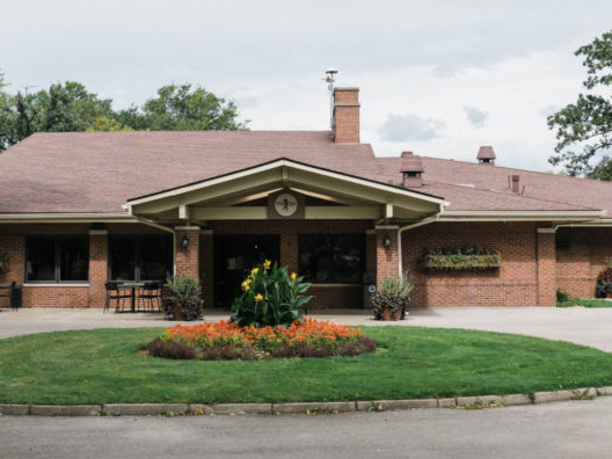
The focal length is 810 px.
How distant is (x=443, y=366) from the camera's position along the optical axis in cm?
1125

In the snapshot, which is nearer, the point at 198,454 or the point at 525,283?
the point at 198,454

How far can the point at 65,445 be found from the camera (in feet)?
24.5

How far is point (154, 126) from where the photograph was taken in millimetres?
53959

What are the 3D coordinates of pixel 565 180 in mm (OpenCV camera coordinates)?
(9544, -1845, 30124)

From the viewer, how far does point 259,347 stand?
40.7 ft

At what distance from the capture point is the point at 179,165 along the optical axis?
89.3 ft

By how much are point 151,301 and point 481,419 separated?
50.4ft

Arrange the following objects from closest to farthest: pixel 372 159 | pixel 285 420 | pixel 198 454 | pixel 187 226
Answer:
pixel 198 454 < pixel 285 420 < pixel 187 226 < pixel 372 159

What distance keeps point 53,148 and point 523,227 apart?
1679 centimetres

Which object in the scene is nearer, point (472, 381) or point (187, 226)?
point (472, 381)

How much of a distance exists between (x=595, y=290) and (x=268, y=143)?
12.1m

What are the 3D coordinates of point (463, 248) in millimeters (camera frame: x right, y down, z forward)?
(4408, 518, 22999)

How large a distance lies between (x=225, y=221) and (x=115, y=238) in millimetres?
3436

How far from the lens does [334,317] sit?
20100mm

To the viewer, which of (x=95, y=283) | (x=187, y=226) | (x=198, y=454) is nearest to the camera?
(x=198, y=454)

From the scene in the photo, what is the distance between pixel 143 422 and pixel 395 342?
20.3 feet

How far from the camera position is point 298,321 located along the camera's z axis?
13.5 meters

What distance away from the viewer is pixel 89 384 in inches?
392

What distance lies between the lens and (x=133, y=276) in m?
23.3

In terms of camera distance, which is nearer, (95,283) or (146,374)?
(146,374)

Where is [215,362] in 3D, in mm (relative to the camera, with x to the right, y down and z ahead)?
(-1330, 1919, 11818)

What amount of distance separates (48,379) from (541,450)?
621 cm
